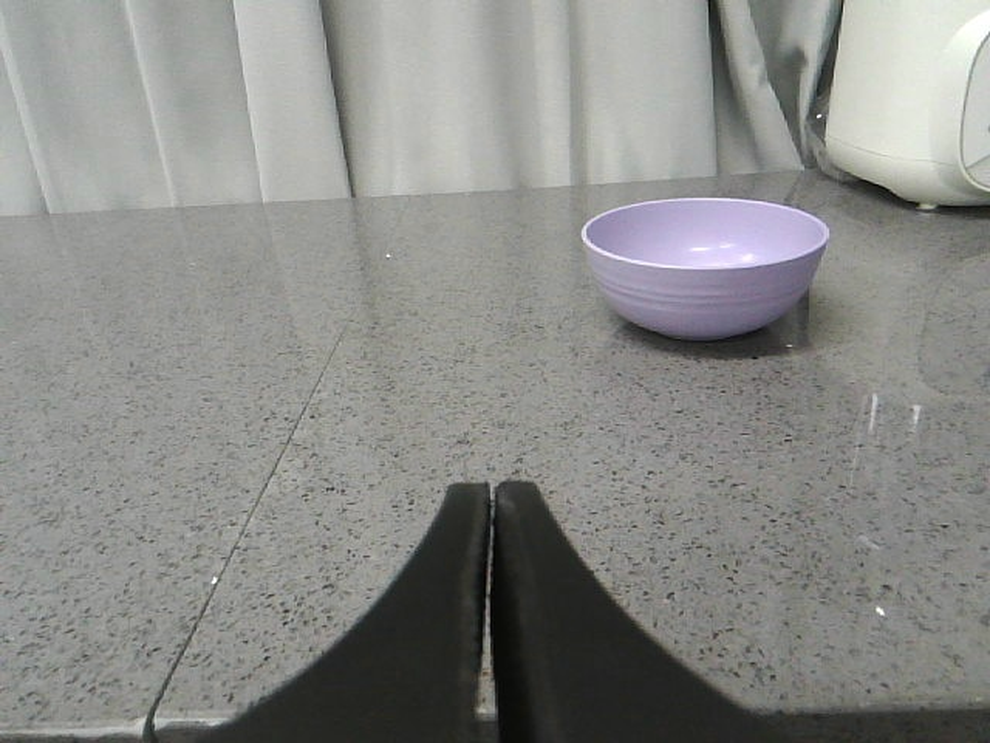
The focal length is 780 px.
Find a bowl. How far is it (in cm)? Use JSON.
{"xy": [696, 270], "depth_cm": 38.6}
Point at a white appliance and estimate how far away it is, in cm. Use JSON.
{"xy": [908, 107], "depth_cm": 61.2}
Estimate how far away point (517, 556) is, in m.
0.09
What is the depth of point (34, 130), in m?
0.80
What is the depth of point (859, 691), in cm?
22.7
